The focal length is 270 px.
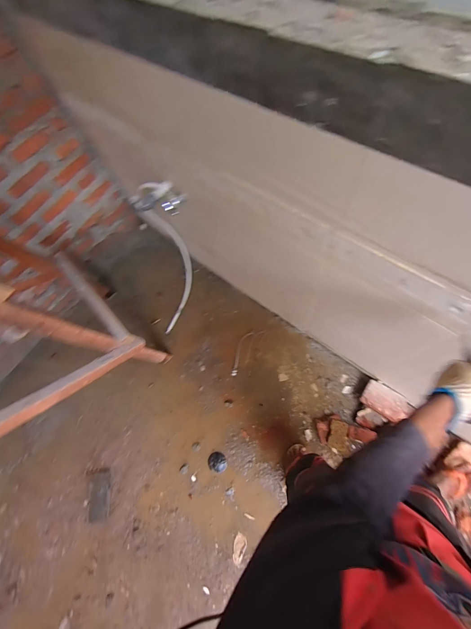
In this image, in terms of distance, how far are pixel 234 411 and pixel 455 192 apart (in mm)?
1117

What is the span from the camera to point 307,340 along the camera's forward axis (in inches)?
52.67

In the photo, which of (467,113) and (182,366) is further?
(182,366)

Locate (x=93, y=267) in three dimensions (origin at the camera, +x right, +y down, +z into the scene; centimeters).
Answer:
(-77.9, -26.1, 150.9)

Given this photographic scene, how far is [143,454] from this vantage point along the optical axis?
1241 mm

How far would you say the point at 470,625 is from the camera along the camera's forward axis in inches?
9.08

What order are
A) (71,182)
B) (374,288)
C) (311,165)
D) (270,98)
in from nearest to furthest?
1. (270,98)
2. (311,165)
3. (374,288)
4. (71,182)

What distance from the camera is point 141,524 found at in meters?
1.133

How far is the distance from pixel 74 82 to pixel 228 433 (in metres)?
1.429

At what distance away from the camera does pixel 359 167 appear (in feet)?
1.620

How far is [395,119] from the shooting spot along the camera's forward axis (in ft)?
1.146

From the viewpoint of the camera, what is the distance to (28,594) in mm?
1062

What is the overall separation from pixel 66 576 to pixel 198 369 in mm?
944

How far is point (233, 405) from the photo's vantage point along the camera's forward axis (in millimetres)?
1270

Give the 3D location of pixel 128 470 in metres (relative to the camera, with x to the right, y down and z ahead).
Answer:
(-0.476, 0.694, 1.219)

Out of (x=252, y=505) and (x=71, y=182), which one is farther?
(x=71, y=182)

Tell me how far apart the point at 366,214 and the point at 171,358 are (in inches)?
43.91

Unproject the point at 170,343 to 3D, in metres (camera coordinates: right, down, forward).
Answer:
(-0.338, 0.147, 1.417)

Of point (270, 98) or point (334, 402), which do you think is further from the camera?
point (334, 402)

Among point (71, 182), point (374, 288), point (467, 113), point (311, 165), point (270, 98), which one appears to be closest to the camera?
point (467, 113)

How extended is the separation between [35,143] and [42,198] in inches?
8.22

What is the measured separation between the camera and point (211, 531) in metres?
1.103

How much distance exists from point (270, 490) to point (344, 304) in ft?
2.697
